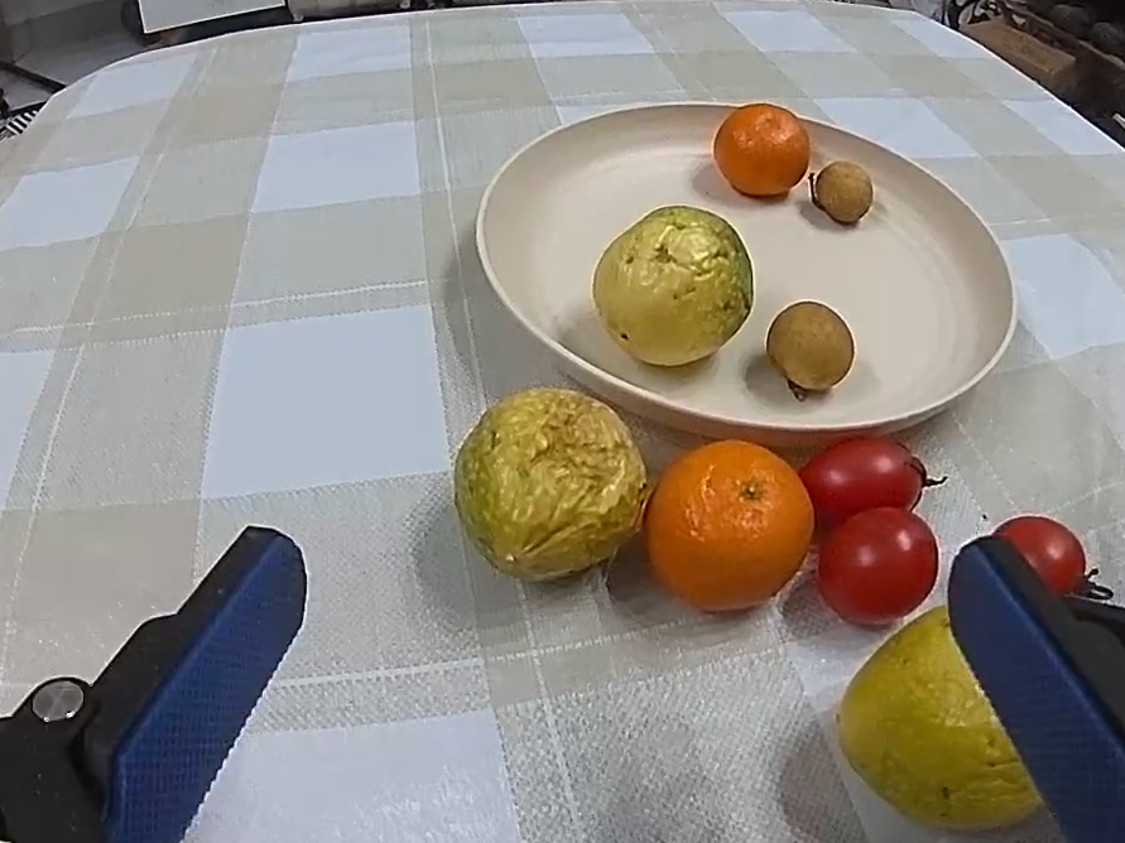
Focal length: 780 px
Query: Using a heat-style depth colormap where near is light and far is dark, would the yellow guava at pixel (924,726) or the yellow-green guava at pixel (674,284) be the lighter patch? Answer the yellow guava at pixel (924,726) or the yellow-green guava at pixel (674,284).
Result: the yellow guava
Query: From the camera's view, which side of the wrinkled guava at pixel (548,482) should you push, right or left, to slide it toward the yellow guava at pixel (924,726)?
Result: left
